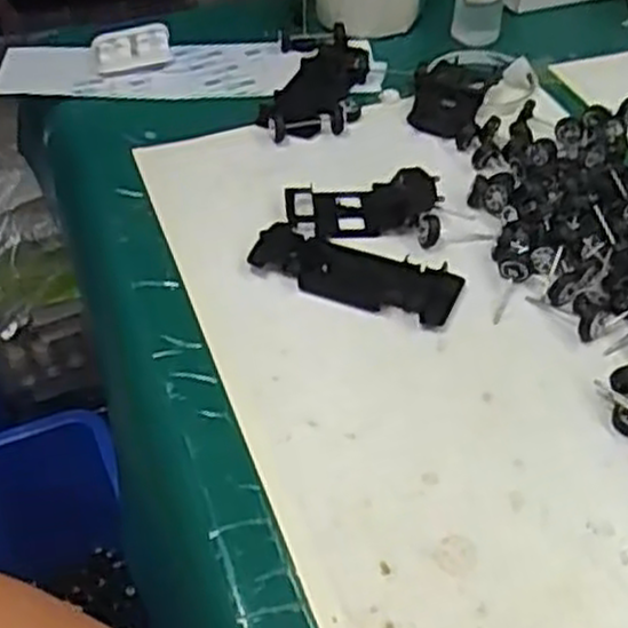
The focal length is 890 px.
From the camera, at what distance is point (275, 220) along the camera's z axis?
564mm

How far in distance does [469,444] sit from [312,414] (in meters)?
0.08

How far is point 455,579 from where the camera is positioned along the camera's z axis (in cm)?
40.0

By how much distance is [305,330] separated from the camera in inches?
20.04

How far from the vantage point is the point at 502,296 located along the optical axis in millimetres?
528

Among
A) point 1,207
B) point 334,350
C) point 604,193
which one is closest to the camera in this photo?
point 334,350

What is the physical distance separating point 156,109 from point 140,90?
22 mm

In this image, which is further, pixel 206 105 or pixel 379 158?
pixel 206 105

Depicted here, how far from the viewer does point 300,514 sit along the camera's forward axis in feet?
1.38

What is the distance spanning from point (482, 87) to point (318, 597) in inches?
16.77

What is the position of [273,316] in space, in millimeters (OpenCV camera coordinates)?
(-23, 2, 516)

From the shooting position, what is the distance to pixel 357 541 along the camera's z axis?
41.1 cm

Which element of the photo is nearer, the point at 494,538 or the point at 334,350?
the point at 494,538

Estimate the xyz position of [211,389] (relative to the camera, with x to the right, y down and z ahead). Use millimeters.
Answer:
(-55, 41, 477)

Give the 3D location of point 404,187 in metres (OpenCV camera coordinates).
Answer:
(0.058, -0.082, 0.587)

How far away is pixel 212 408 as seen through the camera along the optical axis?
0.47 meters

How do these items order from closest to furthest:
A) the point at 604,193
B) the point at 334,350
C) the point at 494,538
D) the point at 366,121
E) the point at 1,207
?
the point at 494,538 < the point at 334,350 < the point at 604,193 < the point at 366,121 < the point at 1,207

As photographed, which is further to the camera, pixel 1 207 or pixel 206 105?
pixel 1 207

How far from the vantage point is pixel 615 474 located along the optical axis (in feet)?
1.45

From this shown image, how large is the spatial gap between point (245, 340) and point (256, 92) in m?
0.26

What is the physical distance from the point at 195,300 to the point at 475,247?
177 mm

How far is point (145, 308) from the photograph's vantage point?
52.8cm

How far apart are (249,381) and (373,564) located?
123 mm
